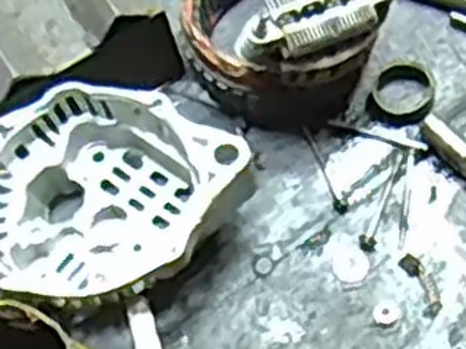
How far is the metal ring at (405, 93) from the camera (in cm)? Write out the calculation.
Edge pixels: (368, 95), (435, 95)
True size ≈ 4.2 cm
Size in the image = 435 − 368 = 67 px
Focal length ≈ 940 px
Distance = focal length × true size / size in the image = 940 × 4.2 / 67 = 58.9 cm
